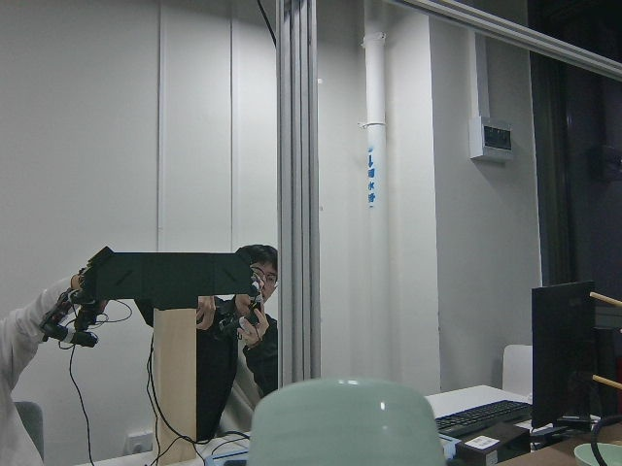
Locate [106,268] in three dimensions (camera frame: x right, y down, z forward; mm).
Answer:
(-509, 82, 1122)

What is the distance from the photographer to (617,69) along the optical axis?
4.139 feet

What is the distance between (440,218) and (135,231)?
1.710 metres

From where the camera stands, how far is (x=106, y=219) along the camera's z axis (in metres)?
2.398

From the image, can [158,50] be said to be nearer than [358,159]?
Yes

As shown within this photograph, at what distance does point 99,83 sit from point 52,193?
640 mm

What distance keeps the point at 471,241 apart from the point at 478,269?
17.8cm

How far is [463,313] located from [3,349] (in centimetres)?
225.2

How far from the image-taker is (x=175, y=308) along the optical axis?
1.199 metres

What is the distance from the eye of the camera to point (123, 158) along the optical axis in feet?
8.048

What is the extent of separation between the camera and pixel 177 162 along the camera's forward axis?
2568 mm

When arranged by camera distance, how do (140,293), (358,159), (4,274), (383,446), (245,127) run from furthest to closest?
(358,159), (245,127), (4,274), (140,293), (383,446)

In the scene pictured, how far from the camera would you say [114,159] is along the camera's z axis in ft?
7.980

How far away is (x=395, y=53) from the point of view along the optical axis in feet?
9.537

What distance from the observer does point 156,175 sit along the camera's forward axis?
252.8 centimetres

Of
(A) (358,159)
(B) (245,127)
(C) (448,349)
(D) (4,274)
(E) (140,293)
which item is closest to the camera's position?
(E) (140,293)

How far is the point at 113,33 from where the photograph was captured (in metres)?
2.470

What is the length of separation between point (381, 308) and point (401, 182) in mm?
802

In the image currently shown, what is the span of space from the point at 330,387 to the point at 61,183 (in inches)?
100.62

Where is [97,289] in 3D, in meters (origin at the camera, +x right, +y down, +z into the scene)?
(-0.524, 0.133, 1.108)

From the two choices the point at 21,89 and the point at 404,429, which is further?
the point at 21,89

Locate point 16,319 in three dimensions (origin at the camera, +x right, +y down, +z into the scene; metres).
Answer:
(-0.791, 0.226, 1.206)

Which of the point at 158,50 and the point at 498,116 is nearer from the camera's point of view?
the point at 158,50
